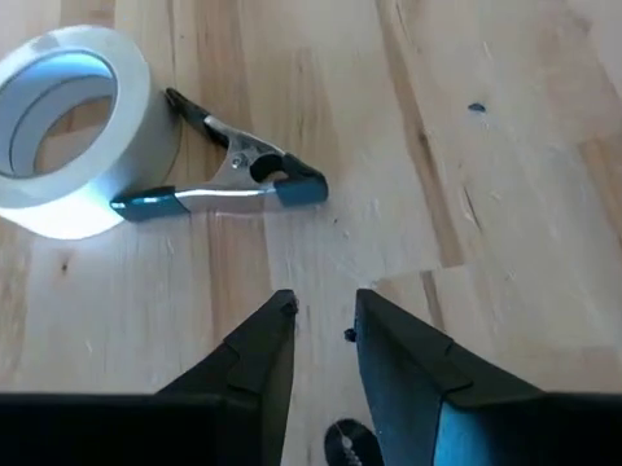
Q1. In terms of distance from the camera, does the spring clamp seen at (226, 183) exceed the white tape roll seen at (49, 130)?
A1. No

Q2. In terms of distance from the camera, does the surface at (347, 139) exceed the surface at (483, 379)?
A2. Yes

Q3. In terms of distance from the camera, does the surface at (43, 284) exceed the surface at (565, 280)?
A3. Yes

Q4. In terms of distance from the camera, does the surface at (333, 370) exceed the surface at (369, 192)?
A4. No

Q5. Between the surface at (369, 192) and the white tape roll seen at (49, 130), what's the distance? Answer in a sentence.
A5. Measured point to point, the surface at (369, 192) and the white tape roll seen at (49, 130) are 0.203 m apart.

Q6. what's the real distance the surface at (347, 139) to the surface at (224, 334)
Answer in a sentence.
A6. The estimated distance from the surface at (224, 334) to the surface at (347, 139) is 0.115 m.

Q7. Depth of the surface at (224, 334) from the viewer? Answer in a sentence.
A7. The camera is separated from the surface at (224, 334) by 0.190 m.

